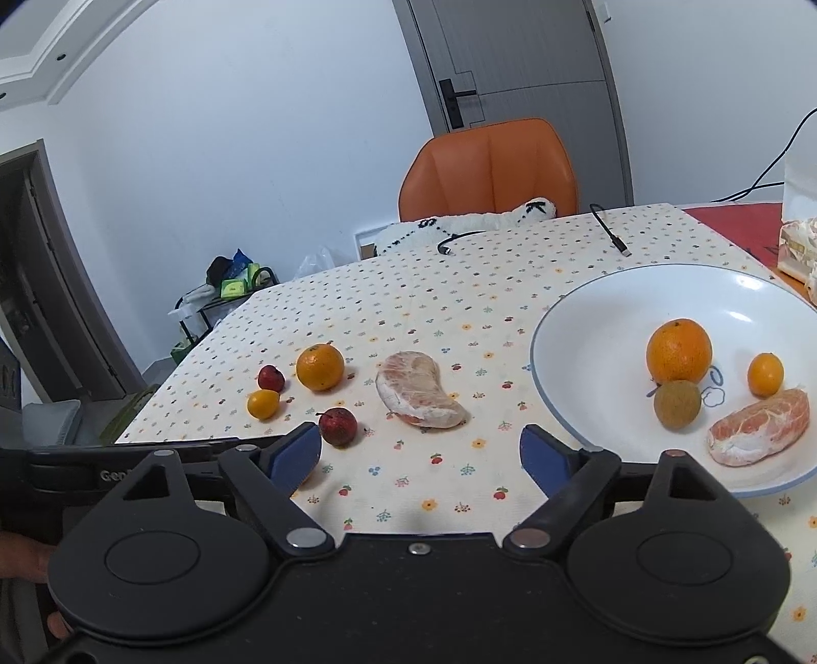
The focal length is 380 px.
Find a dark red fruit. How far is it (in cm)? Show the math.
Location: (338, 425)
Edge pixels: (327, 410), (349, 443)
Span in pixels = √((349 - 327)² + (443 - 410)²) = 40 px
True span ≈ 2.6 cm
Distance from the camera = focal length × true span / span in pixels = 380 × 2.6 / 40 = 24.7 cm
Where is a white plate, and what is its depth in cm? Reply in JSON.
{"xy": [591, 377], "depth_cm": 21.8}
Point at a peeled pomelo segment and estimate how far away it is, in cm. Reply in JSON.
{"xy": [730, 443], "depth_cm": 13.1}
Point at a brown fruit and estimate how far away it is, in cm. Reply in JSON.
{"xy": [676, 402], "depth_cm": 16.0}
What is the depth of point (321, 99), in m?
1.486
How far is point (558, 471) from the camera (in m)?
0.097
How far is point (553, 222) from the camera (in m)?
0.525
